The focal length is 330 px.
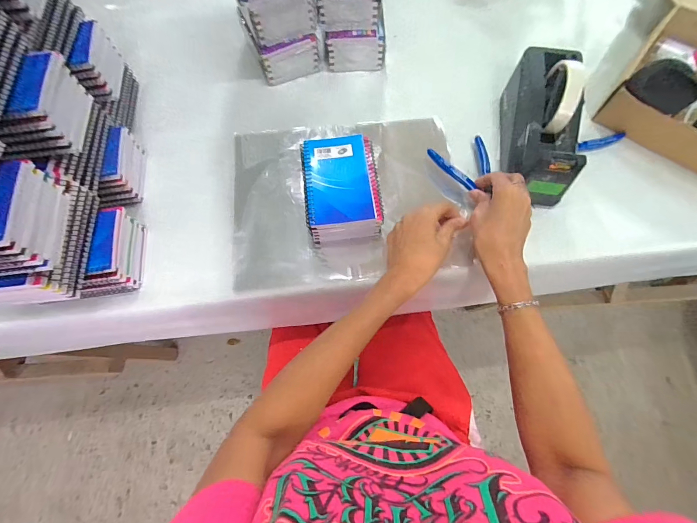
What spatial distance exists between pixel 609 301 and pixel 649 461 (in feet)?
1.697

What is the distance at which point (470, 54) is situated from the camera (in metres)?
0.568

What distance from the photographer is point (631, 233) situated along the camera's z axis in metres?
0.506

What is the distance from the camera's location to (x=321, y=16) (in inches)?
19.39

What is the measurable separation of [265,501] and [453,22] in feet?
2.406

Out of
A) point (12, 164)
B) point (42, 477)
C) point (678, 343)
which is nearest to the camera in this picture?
point (12, 164)

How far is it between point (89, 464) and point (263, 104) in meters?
1.188

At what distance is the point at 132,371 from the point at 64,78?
1.050 metres

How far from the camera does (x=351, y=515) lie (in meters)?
0.209

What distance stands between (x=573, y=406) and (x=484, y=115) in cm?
42.0

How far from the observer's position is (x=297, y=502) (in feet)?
0.707

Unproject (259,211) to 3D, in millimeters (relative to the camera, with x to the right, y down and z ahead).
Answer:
(-125, -70, 466)

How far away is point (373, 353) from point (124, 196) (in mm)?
450

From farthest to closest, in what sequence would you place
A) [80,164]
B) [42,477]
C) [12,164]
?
[42,477]
[80,164]
[12,164]

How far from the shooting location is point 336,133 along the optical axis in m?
0.513

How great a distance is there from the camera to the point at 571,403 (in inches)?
12.97

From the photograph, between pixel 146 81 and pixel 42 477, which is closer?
pixel 146 81

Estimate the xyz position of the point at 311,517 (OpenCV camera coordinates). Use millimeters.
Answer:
(-24, 161, 208)

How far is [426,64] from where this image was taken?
0.563 meters

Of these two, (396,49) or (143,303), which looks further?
(396,49)

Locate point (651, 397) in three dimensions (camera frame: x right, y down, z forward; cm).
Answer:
(97.1, 43.7, 105.9)

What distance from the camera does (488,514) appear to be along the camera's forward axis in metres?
0.215

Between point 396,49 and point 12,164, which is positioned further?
point 396,49
